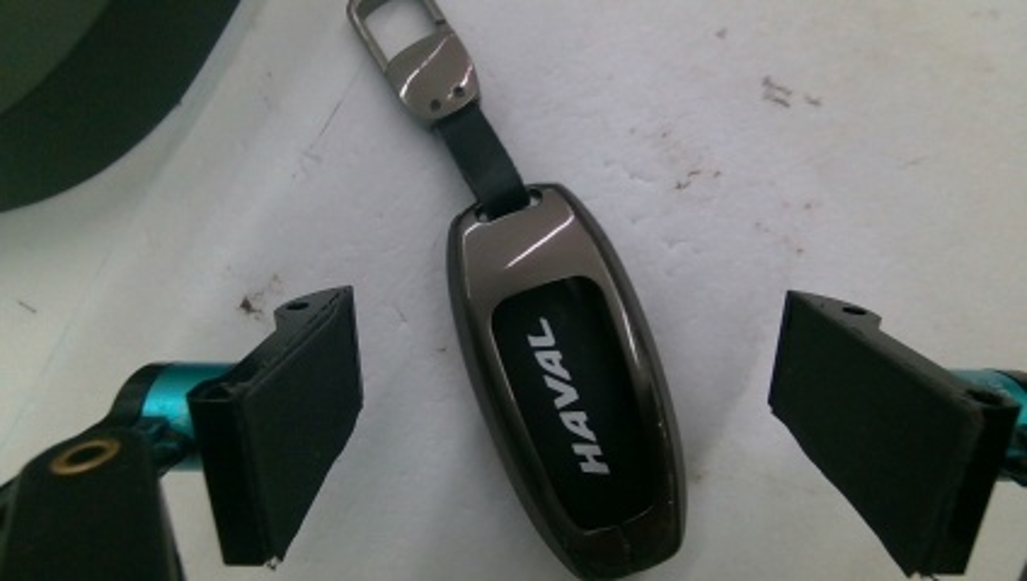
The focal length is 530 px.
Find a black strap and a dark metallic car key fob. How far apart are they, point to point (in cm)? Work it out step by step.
Black strap: pixel (485, 165), depth ≈ 12.2 cm
Dark metallic car key fob: pixel (560, 359), depth ≈ 11.4 cm
Difference in the image plane ≈ 4.7 cm
Depth difference = 12.2 − 11.4 = 0.8 cm
Straight-line distance = √(difference in the image plane² + depth difference²) = √(4.7² + 0.8²) = 4.8 cm
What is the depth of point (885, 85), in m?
0.135
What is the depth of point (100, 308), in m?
0.134
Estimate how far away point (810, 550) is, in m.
0.127
